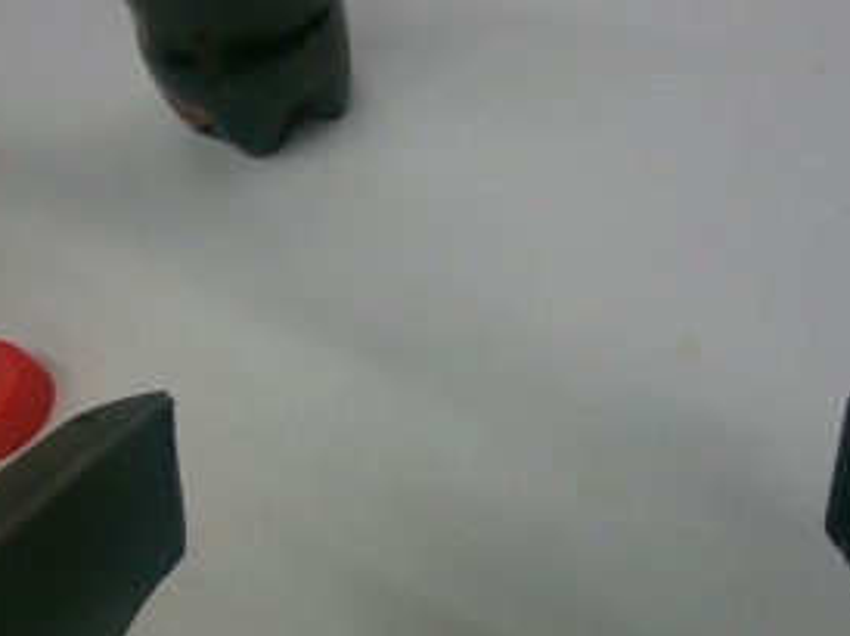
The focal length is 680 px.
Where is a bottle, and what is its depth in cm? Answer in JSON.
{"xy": [246, 57], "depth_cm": 18.3}
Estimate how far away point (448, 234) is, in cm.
19.2
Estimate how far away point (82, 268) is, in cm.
19.8
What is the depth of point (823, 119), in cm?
20.4
